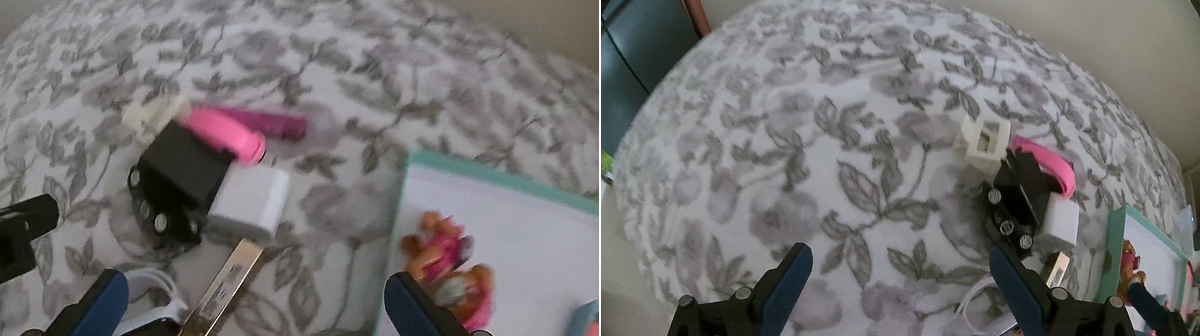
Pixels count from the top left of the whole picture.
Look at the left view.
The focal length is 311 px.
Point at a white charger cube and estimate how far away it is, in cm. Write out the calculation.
Pixel: (251, 202)
Endpoints: (219, 189), (283, 211)
Apparent size = sqrt((283 - 219)^2 + (211 - 189)^2) = 68 px
Actual size: about 4.3 cm
Depth = focal length * actual size / apparent size = 311 * 4.3 / 68 = 19.7 cm
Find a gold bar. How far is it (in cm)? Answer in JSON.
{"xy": [220, 298], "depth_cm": 16.8}
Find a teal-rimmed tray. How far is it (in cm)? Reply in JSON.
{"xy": [515, 187], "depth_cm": 16.8}
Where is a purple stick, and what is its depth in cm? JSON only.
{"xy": [273, 123], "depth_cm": 24.2}
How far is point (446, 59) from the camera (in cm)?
27.0
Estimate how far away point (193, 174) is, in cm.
20.1
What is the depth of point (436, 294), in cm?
14.2
